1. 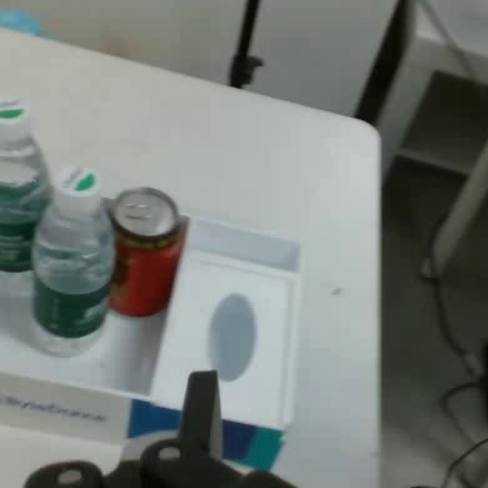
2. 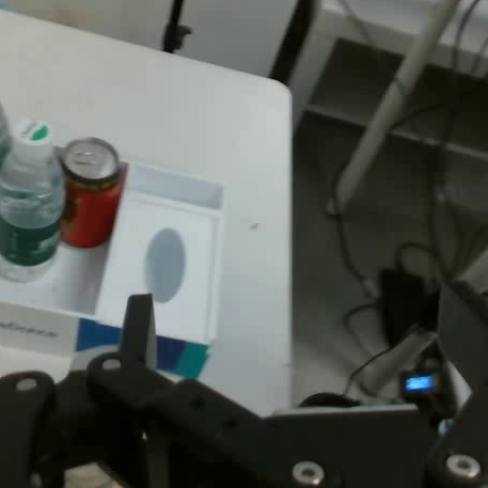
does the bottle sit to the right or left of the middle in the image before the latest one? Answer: Left.
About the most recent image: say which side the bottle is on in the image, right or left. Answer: Left.
